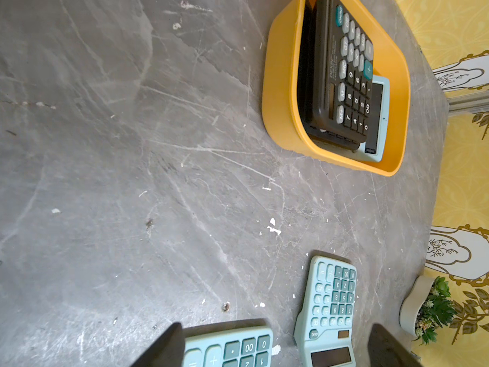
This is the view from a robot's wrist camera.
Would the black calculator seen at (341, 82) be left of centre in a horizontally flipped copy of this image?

Yes.

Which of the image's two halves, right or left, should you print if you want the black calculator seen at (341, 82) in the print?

Right.

